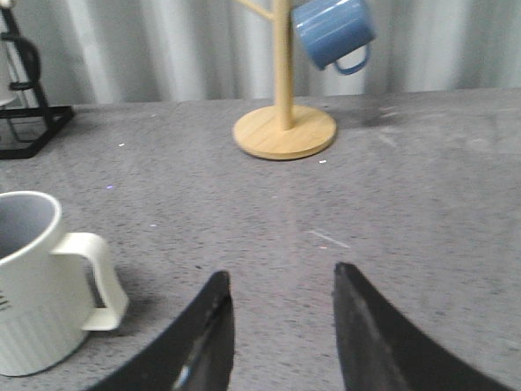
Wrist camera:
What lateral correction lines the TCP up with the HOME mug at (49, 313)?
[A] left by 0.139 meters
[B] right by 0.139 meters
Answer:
[A] left by 0.139 meters
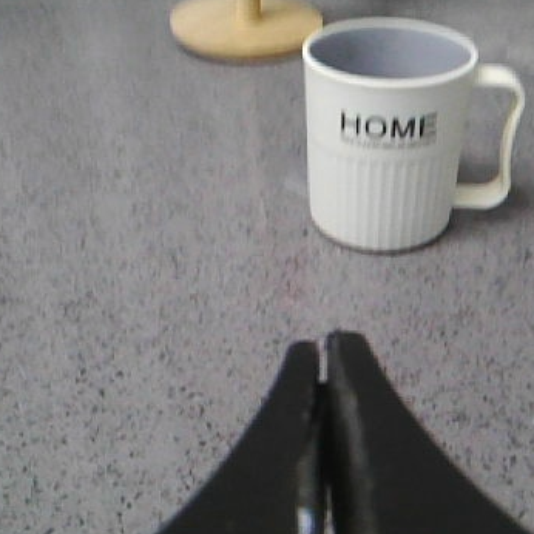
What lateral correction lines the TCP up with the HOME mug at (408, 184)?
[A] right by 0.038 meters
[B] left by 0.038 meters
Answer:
[A] right by 0.038 meters
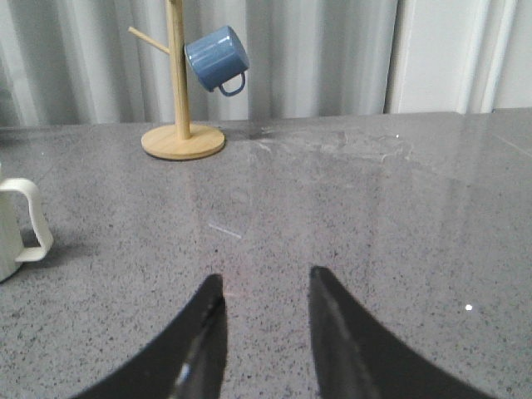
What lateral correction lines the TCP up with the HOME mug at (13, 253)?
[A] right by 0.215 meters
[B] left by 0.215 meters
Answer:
[B] left by 0.215 meters
